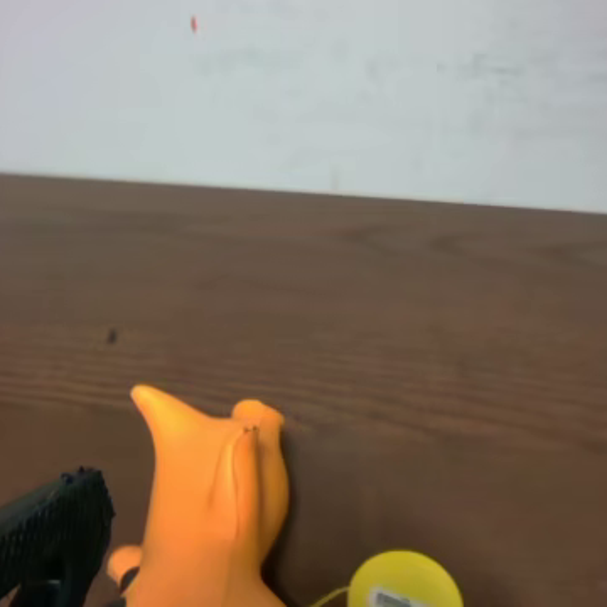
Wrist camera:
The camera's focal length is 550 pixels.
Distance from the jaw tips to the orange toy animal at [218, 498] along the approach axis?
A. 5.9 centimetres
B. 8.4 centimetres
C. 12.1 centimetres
B. 8.4 centimetres
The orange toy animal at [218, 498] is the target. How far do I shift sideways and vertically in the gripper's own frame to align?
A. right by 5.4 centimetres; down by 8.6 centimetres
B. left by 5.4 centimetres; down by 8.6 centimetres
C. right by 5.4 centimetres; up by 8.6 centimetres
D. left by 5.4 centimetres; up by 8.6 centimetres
B. left by 5.4 centimetres; down by 8.6 centimetres
